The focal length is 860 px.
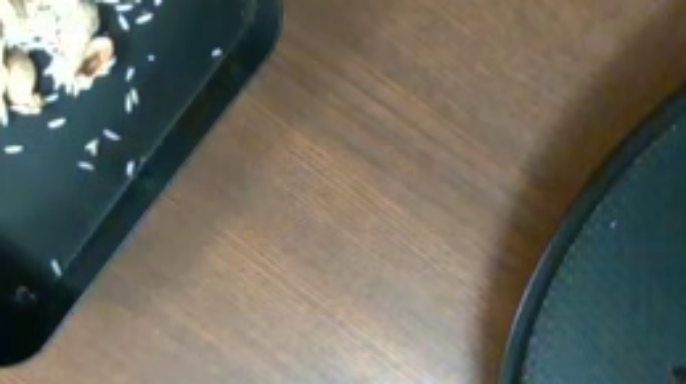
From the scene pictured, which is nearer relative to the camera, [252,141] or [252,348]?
[252,141]

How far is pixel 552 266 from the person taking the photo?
0.356m

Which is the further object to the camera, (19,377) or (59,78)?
(19,377)

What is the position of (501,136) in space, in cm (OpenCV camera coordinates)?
(6.2, -2.3, 35.1)

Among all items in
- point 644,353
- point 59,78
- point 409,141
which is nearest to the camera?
point 59,78

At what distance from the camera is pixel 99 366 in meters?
0.369

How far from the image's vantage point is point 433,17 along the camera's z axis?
334mm

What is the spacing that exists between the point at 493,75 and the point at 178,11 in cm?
12.5

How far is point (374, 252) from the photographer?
36.2cm

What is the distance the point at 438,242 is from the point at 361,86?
73 mm

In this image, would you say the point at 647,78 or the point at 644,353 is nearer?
the point at 647,78

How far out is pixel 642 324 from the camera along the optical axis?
376 mm

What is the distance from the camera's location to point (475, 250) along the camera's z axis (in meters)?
0.364

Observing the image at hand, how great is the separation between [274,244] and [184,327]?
5.3cm

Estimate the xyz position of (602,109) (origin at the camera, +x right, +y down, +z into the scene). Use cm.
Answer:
(10.1, -3.3, 35.0)

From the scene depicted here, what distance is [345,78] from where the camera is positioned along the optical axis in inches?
13.33

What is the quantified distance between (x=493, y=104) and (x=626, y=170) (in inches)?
2.22

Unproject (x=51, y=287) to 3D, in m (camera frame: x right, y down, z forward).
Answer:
(-0.122, 0.040, 0.353)

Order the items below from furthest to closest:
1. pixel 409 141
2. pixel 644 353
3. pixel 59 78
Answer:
pixel 644 353 > pixel 409 141 > pixel 59 78

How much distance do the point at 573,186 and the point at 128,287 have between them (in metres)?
0.187

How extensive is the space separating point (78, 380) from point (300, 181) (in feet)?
0.430

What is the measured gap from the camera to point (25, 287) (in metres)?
0.353

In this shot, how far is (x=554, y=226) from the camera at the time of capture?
36.4 cm
